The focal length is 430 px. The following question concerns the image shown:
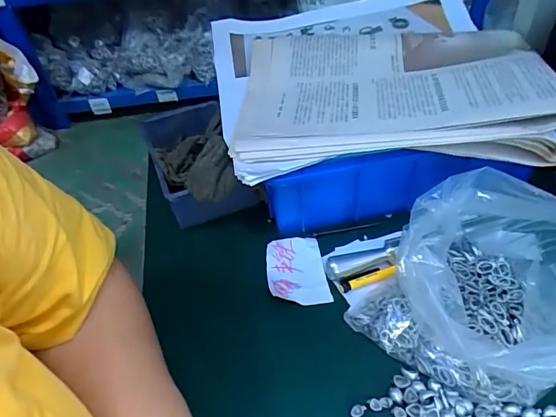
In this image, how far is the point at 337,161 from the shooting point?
367mm

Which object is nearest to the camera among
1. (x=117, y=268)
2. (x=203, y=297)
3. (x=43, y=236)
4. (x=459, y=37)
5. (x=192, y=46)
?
(x=43, y=236)

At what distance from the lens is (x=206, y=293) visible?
1.326 feet

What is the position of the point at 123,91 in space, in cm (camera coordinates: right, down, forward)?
(-83.9, -63.3, 238.1)

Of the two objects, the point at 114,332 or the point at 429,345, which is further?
the point at 429,345

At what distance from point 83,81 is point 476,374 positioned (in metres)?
2.462

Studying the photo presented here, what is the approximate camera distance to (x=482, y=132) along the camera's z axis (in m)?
0.337

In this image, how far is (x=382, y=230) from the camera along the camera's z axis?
1.378 feet

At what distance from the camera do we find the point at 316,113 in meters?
0.390

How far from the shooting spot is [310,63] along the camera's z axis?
0.458 metres

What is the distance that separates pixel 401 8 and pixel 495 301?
35.8 centimetres

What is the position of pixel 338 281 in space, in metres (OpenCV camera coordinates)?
(0.054, 0.065, 0.378)

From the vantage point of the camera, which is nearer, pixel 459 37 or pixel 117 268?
pixel 117 268

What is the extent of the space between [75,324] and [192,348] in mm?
152

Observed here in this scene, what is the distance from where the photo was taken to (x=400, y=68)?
42.6 centimetres

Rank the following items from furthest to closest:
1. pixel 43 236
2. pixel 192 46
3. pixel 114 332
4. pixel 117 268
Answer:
1. pixel 192 46
2. pixel 117 268
3. pixel 114 332
4. pixel 43 236

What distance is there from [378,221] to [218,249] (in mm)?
164

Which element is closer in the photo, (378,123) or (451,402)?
(451,402)

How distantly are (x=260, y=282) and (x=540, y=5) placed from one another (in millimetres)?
380

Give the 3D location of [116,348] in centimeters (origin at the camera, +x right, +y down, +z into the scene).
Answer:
(-9.9, 8.6, 26.4)

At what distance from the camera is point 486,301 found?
0.326m

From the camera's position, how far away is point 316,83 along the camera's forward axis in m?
0.441

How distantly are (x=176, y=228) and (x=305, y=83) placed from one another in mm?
200
